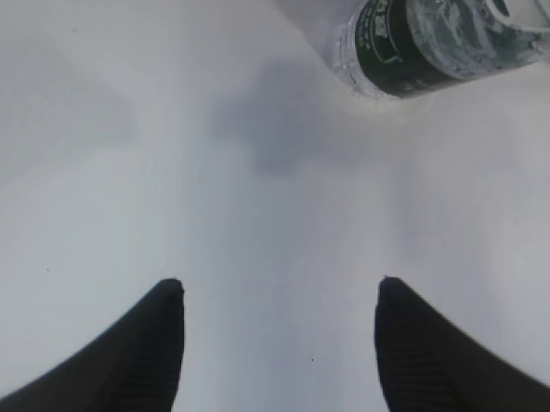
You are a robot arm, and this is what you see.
<question>What is the distance between the camera and the spot at pixel 32,226? [inches] Just the number.</question>
<answer>9.4</answer>
<question>The spot at pixel 217,311 — depth? [inches] Just the number.</question>
<answer>10.4</answer>
<question>Tell me the distance between the spot at pixel 55,149 and the spot at pixel 217,311. [inches] Just the number.</question>
<answer>4.9</answer>
<question>At what distance from the camera does the spot at pixel 122,337 appear? [inches] Just the number.</question>
<answer>3.5</answer>
<question>Camera-wise, the spot at pixel 147,382 or the spot at pixel 124,227, which is closer?</question>
<answer>spot at pixel 147,382</answer>
<question>Distance between the spot at pixel 290,267 and the spot at pixel 147,382 please
[inches] Just the number.</question>
<answer>7.3</answer>
<question>please estimate depth for the spot at pixel 290,267
[inches] Just the number.</question>
<answer>10.7</answer>
